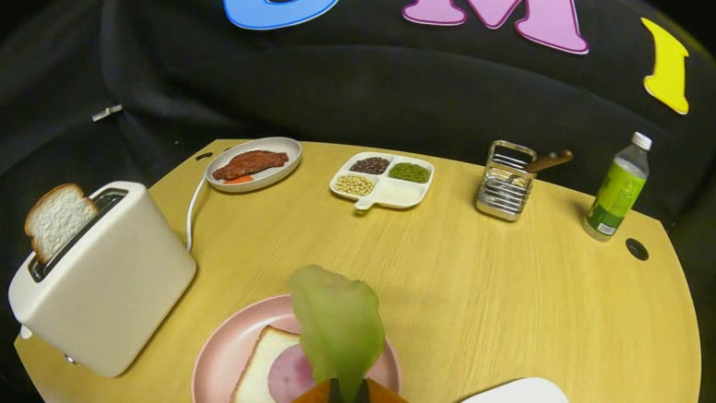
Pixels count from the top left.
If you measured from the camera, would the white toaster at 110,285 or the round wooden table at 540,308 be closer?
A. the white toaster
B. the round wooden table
A
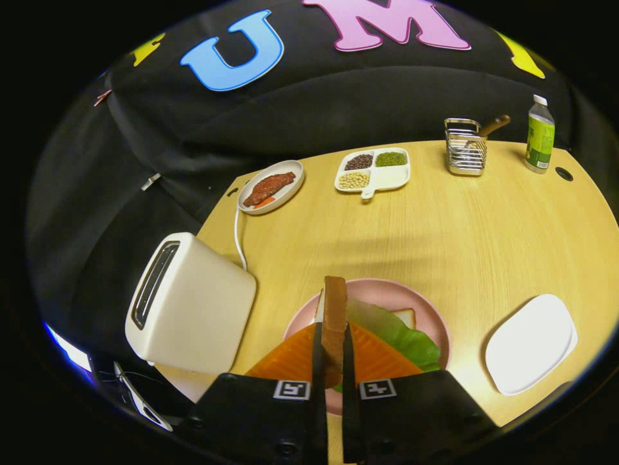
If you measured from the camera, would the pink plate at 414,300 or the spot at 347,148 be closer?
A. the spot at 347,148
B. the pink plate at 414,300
B
